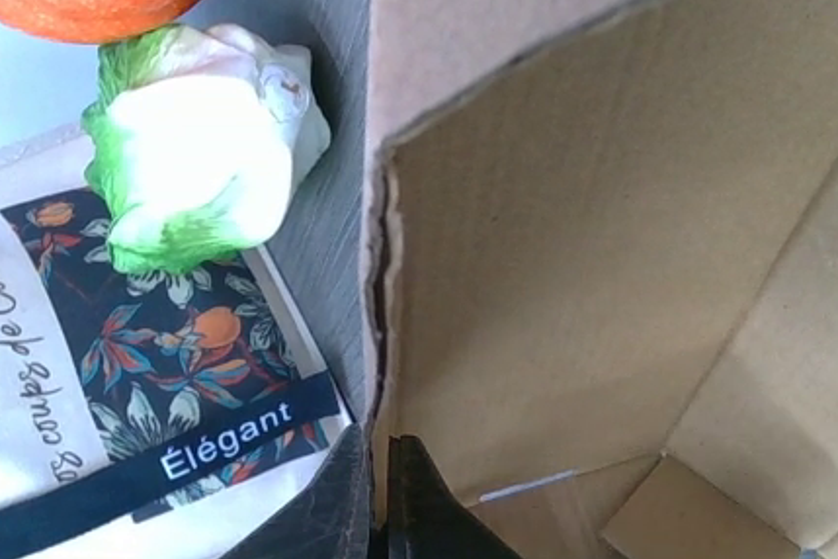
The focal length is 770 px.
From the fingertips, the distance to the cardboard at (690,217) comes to 7.7 centimeters.
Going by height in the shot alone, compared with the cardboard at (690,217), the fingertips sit lower.
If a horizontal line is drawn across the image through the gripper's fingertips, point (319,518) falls below it.
